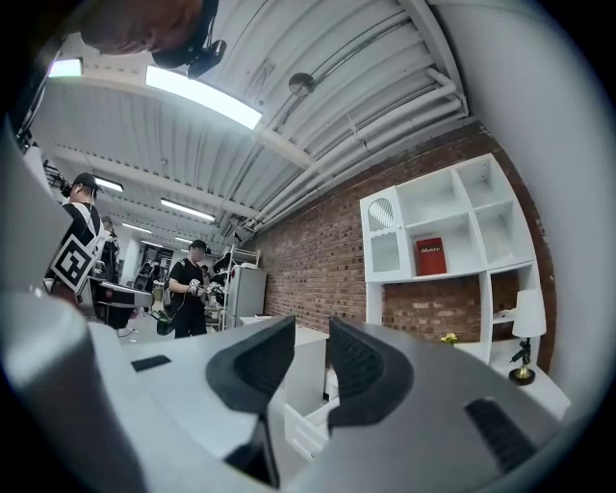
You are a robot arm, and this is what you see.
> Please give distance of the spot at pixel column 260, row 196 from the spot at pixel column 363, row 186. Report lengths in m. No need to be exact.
Looks like 2.0 meters.
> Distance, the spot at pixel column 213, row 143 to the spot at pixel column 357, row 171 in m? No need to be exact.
I get 2.0 meters.
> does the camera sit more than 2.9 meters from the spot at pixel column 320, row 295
no
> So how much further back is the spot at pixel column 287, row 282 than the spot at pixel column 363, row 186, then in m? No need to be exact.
Roughly 0.7 meters farther from the camera.
